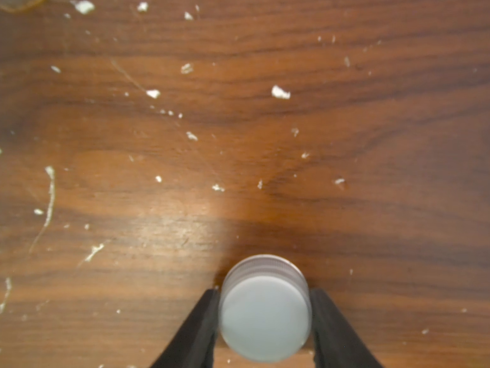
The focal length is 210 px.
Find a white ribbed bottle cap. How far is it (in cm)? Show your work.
Position in the image: (265, 302)
Endpoints: (219, 308), (310, 308)
Size in pixels = 310 - 219 = 91 px
Physical size: about 3.6 cm
Distance = focal length * physical size / size in pixels = 210 * 3.6 / 91 = 8.3 cm
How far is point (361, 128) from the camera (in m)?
0.089
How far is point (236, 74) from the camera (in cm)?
8.7
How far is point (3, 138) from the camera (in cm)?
9.3
